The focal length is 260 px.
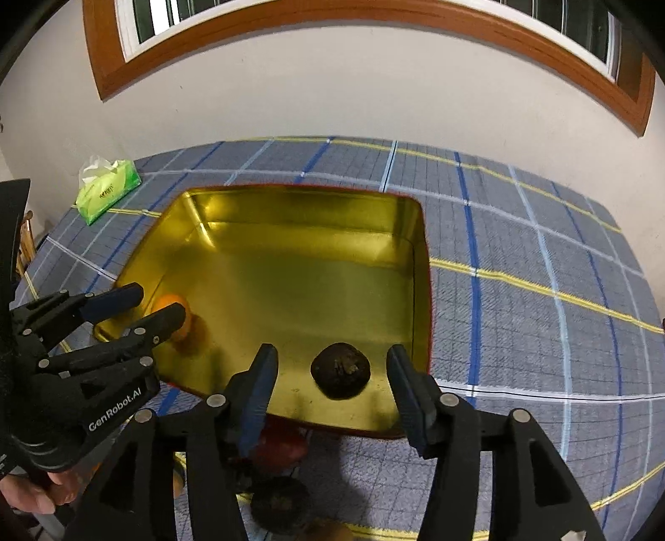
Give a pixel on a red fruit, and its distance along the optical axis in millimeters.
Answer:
(282, 448), 116 millimeters

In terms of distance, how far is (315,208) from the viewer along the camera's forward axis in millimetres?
234

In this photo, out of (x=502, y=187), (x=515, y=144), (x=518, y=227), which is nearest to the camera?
(x=518, y=227)

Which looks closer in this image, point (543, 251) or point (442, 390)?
point (442, 390)

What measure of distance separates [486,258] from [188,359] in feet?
0.928

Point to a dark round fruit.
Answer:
(340,371)

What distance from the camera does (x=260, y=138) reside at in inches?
16.59

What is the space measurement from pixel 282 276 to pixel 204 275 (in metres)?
0.079

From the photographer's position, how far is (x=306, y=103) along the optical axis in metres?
0.472

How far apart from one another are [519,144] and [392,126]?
0.291 meters

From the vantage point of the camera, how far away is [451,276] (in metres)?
0.213

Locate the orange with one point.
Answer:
(186,328)

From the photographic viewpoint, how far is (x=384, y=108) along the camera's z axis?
0.449 meters

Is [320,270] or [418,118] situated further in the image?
[418,118]

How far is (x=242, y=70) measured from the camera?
42.0 cm

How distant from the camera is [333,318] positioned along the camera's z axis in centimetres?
19.2

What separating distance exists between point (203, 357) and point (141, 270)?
0.335 ft

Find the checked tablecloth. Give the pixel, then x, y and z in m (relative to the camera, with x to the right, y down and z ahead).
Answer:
[522,293], at (0.181, 0.019, 0.197)

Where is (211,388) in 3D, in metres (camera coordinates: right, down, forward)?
(-0.088, 0.085, 0.158)

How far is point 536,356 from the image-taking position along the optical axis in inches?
6.21

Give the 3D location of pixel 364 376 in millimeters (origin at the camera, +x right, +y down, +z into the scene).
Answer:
(20, 64, 147)
